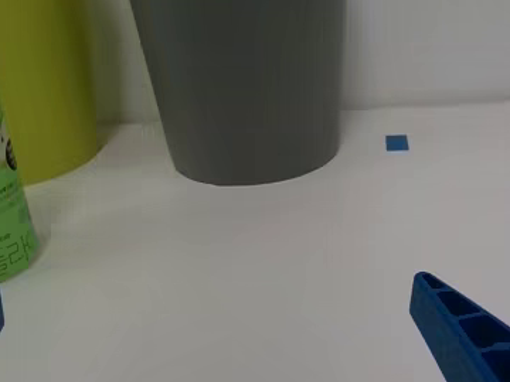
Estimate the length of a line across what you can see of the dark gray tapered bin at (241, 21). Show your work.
Physical span ~ 16.5 cm
Edges: (143, 48), (343, 19)
Span in the image = sqrt((343 - 143)**2 + (48 - 19)**2) = 202 px
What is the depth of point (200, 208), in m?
0.43
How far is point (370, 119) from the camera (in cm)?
57.4
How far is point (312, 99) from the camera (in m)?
0.45
